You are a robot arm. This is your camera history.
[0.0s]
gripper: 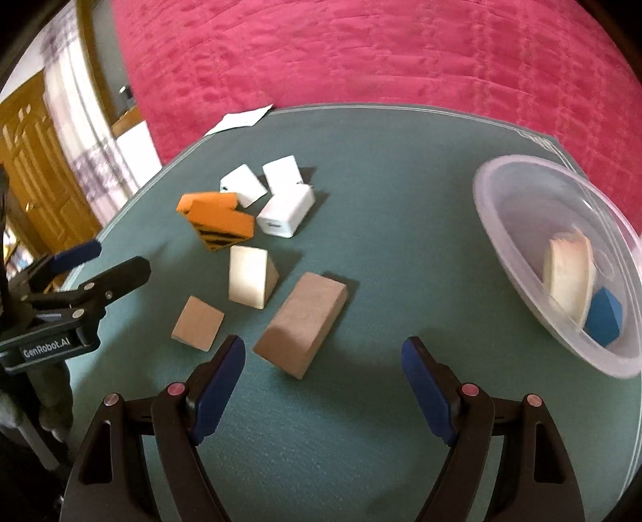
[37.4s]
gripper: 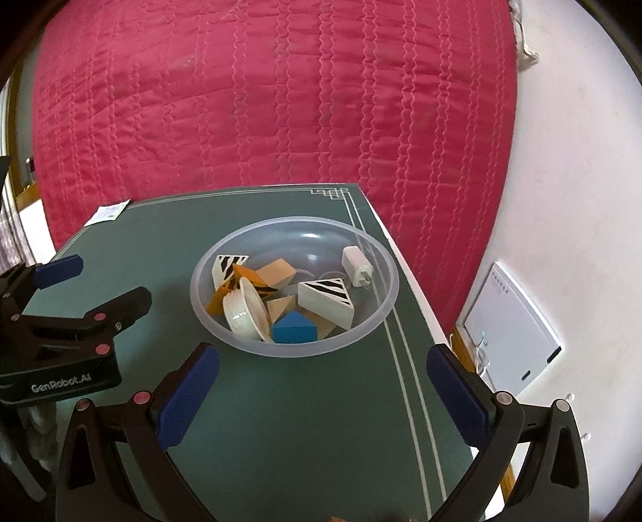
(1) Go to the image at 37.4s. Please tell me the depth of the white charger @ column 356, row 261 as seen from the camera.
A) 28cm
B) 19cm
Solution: A)
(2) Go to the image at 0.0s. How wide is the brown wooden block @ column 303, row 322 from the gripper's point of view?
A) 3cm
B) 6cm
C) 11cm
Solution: A)
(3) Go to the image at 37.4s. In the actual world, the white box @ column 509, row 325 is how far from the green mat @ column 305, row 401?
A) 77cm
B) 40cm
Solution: A)
